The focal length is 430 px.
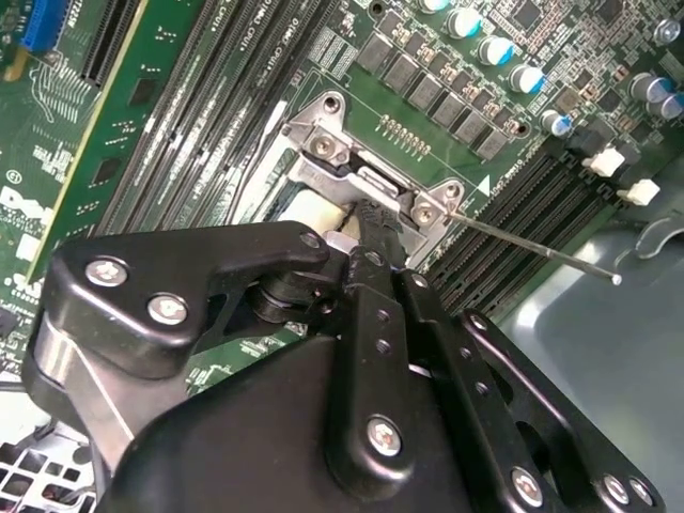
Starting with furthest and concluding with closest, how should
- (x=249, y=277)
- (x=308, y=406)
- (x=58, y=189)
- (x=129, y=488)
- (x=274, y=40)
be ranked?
(x=58, y=189)
(x=274, y=40)
(x=249, y=277)
(x=308, y=406)
(x=129, y=488)

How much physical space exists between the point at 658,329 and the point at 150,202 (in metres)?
0.184

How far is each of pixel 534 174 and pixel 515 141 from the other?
0.57 inches

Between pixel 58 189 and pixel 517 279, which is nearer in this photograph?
pixel 58 189

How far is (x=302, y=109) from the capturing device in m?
0.146

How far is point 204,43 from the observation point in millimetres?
134

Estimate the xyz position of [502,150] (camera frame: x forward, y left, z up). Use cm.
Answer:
(15.5, -6.0, 3.8)

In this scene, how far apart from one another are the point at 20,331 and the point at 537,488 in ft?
0.706

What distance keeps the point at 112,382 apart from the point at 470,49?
13.7 cm

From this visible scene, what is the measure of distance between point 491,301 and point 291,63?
127mm

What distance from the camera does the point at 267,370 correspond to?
7.1cm

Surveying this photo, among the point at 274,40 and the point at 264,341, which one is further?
the point at 264,341

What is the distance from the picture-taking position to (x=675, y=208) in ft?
0.499

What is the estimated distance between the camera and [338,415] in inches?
2.56

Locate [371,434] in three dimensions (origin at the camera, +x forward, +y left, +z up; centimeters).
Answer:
(6.1, -0.5, -2.6)

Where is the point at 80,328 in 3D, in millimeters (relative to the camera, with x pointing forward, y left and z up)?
(65, 40, -11)

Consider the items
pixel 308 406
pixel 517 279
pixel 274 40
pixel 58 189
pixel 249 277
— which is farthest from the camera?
pixel 517 279

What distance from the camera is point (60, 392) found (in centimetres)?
7.2

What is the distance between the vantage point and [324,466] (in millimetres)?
60

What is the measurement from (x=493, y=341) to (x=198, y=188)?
0.114m

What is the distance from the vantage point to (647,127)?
0.503ft

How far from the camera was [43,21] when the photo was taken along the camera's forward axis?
0.124 meters
